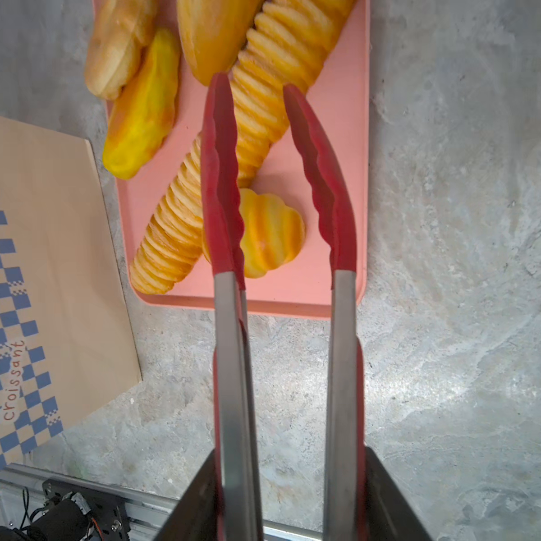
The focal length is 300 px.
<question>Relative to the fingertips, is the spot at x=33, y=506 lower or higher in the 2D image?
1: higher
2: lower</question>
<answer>2</answer>
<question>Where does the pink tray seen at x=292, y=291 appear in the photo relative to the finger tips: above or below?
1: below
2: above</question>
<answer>2</answer>
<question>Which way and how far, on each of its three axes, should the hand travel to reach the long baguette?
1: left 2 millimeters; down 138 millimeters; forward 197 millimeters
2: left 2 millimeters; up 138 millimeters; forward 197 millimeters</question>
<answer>2</answer>
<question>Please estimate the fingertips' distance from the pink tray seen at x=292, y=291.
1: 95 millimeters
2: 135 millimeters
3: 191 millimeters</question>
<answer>3</answer>
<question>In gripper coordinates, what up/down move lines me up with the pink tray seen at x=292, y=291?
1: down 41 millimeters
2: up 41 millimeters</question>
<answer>1</answer>
